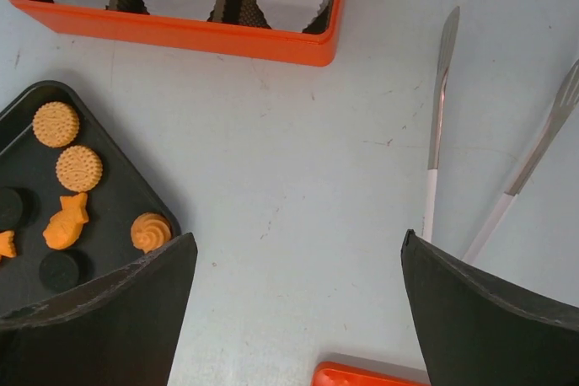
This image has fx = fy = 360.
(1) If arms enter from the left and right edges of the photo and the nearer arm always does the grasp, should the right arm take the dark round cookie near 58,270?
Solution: No
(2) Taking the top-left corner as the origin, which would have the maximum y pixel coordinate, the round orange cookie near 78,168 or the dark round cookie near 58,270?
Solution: The dark round cookie
